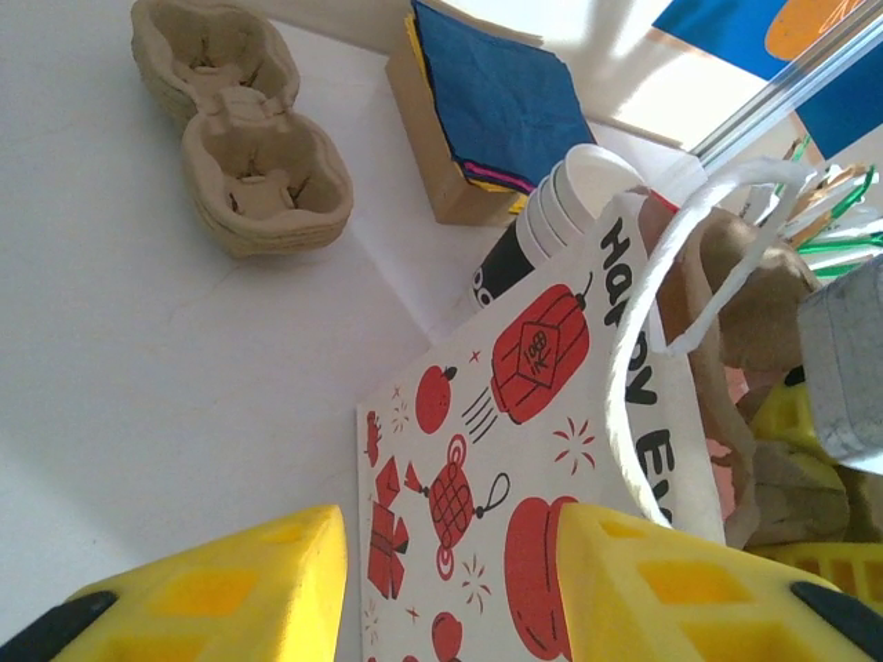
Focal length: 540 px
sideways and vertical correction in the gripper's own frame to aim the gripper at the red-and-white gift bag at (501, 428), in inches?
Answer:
0.9in right / 2.6in down.
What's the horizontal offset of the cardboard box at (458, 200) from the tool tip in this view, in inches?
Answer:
0.4in right.
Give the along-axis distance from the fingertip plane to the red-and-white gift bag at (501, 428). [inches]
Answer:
4.8in.
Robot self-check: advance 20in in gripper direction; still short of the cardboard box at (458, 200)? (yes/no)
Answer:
No.
